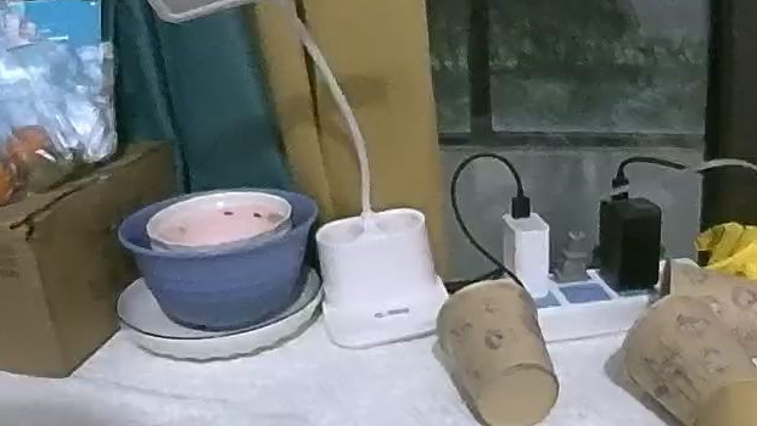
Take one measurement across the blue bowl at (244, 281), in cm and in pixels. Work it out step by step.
True size ~ 13.4 cm
Edge pixels: (138, 266), (306, 258)
Size in pixels = sqrt((306 - 138)**2 + (266 - 258)**2) = 168 px
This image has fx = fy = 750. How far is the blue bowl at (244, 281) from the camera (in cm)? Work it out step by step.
Depth = focal length * true size / size in pixels = 750 * 13.4 / 168 = 59.8 cm
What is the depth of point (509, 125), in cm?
73.8
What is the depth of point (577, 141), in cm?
73.5
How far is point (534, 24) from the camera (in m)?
0.694
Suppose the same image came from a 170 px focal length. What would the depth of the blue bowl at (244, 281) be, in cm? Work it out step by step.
Depth = focal length * true size / size in pixels = 170 * 13.4 / 168 = 13.6 cm
